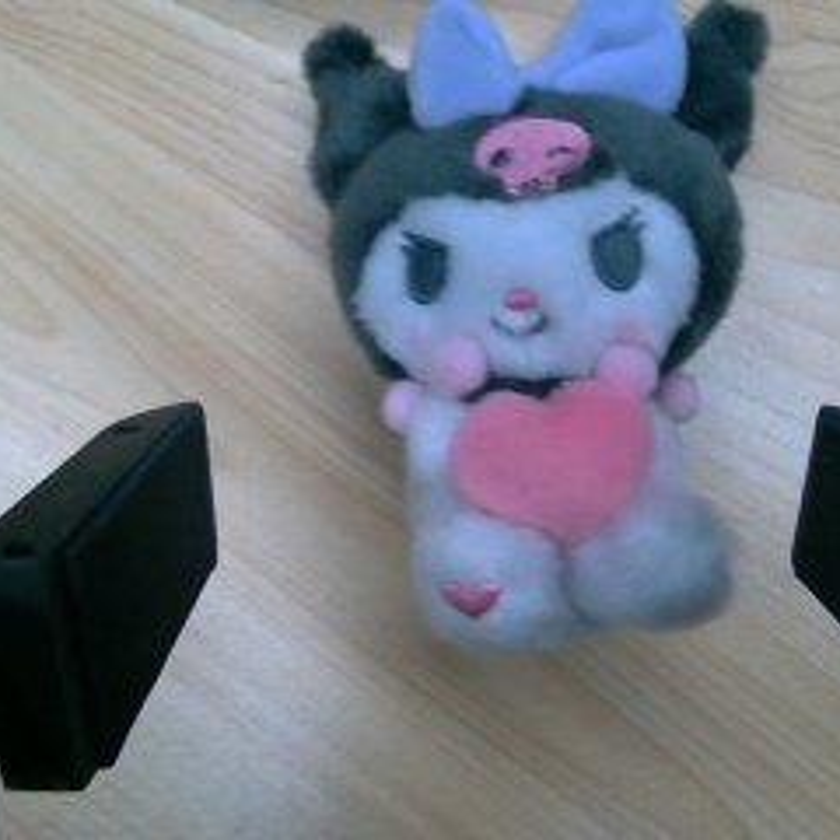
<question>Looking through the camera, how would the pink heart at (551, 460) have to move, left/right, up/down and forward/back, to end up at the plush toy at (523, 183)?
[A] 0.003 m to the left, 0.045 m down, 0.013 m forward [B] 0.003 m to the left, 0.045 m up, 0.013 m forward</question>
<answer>B</answer>
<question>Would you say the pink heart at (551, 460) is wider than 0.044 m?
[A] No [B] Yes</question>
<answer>A</answer>
